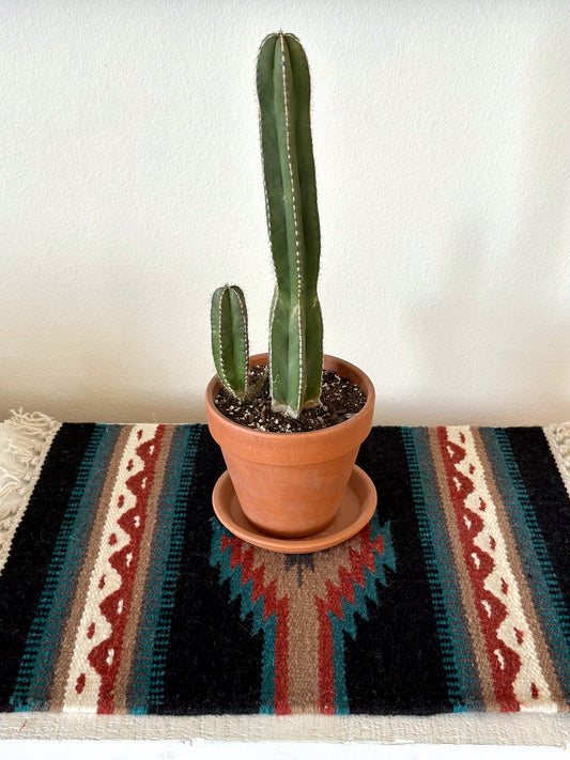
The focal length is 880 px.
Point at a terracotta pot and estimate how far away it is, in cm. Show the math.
Pixel: (291, 463)
Endpoints: (240, 503), (372, 397)
Span in the image = sqrt((372 - 240)**2 + (503 - 397)**2) = 169 px
True span ~ 15.3 cm
Depth = focal length * true span / span in the image = 880 * 15.3 / 169 = 79.7 cm
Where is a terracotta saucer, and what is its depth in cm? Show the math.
Pixel: (317, 542)
Endpoints: (220, 521), (372, 514)
Span in the image = sqrt((372 - 220)**2 + (521 - 514)**2) = 152 px
True span ~ 15.0 cm
Depth = focal length * true span / span in the image = 880 * 15.0 / 152 = 86.8 cm
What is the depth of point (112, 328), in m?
1.022
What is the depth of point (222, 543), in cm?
85.2
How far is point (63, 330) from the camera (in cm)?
102.8
